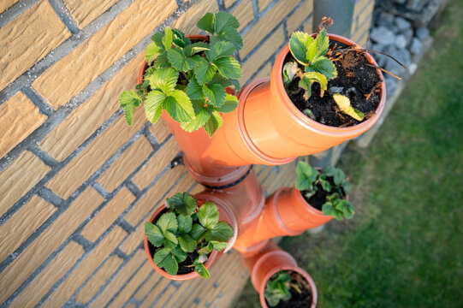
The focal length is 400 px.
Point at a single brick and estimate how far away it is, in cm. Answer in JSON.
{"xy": [92, 113], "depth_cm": 52.4}
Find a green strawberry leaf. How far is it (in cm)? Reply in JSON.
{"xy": [154, 105], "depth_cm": 46.2}
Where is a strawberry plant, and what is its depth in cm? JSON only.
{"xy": [190, 75], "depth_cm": 50.2}
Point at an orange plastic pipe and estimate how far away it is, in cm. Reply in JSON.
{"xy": [261, 130], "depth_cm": 50.7}
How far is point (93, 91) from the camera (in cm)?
51.2
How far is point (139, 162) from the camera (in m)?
0.647
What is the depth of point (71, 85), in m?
0.488
